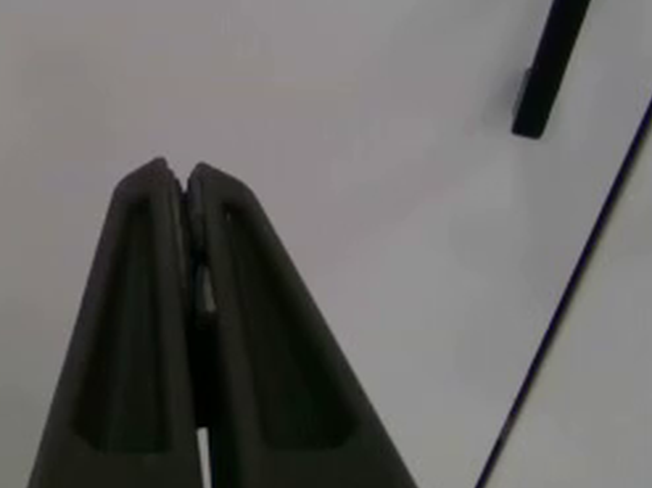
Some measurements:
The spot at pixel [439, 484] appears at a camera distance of 499 millimetres.
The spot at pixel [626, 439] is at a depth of 456 millimetres.
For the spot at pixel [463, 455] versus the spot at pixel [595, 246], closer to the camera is the spot at pixel [595, 246].
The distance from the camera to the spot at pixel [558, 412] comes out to 455 millimetres.
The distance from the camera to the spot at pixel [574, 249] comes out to 400 millimetres.
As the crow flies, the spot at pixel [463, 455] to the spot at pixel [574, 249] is 142 millimetres.
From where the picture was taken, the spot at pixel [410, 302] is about 433 millimetres away.
